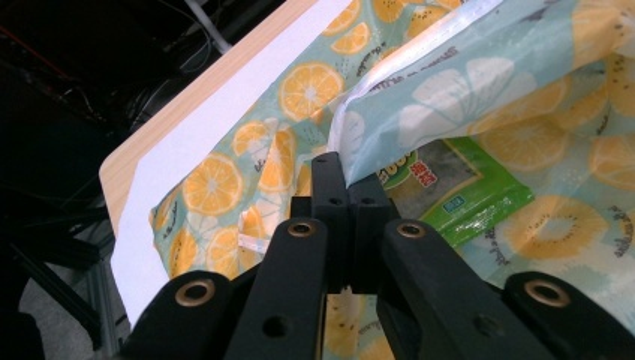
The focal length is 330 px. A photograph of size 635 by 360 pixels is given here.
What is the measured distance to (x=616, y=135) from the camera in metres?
0.172

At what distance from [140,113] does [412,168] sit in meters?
1.860

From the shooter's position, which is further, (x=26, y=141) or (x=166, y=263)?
(x=26, y=141)

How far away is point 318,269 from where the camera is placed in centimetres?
6.1

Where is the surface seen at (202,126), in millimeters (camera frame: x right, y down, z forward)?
(-133, -62, 375)

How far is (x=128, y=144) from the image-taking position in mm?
461

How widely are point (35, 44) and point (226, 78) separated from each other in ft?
5.387

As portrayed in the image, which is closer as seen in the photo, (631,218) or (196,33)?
(631,218)

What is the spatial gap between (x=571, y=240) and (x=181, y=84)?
1.850 m

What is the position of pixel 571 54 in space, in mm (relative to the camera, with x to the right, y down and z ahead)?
(62, -31, 78)

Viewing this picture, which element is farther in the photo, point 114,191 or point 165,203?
point 114,191

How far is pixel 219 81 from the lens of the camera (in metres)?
0.444

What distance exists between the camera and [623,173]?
167 mm

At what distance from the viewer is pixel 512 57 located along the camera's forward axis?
0.080 meters

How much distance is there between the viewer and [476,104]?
0.083 m

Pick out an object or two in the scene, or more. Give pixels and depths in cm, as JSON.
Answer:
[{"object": "green packet", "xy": [457, 186], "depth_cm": 20.4}]

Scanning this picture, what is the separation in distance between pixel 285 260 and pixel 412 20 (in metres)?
0.216

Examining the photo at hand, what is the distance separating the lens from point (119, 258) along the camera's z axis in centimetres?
32.6
